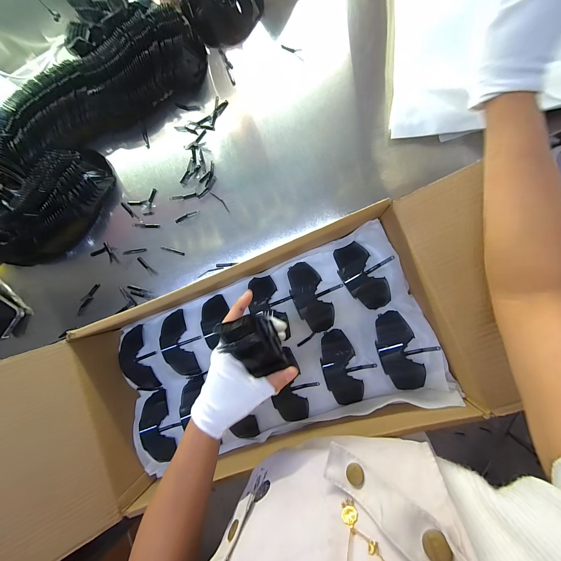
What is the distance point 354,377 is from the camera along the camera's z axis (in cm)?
43.3

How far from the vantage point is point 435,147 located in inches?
16.47

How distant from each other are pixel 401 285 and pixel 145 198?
0.49m

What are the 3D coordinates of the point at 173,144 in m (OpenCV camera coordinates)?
(-0.207, -0.265, 0.492)

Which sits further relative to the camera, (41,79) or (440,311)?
(41,79)

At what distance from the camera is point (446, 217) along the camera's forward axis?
0.35 meters

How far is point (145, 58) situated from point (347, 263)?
0.51 m

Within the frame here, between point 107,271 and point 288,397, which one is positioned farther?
point 107,271

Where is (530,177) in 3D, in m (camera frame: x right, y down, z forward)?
(0.249, -0.102, 0.252)

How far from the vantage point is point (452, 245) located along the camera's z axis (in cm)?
34.6

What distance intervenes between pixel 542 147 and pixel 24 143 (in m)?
0.81

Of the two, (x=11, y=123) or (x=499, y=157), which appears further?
(x=11, y=123)

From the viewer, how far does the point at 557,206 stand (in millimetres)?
247

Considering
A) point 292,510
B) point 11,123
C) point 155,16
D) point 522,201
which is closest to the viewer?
point 292,510

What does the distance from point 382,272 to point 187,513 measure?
42.1cm

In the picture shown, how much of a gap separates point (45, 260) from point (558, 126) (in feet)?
3.15

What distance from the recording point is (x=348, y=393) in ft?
1.44

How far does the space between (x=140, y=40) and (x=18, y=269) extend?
51.7 centimetres

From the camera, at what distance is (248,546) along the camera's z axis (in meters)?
0.21

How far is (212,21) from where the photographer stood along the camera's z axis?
0.47m

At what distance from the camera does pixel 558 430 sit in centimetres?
18.5

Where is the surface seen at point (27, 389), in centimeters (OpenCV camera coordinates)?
(-40.9, 17.7, 40.8)

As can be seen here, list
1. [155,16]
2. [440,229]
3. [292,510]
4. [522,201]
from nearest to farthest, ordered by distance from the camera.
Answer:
[292,510] < [522,201] < [440,229] < [155,16]
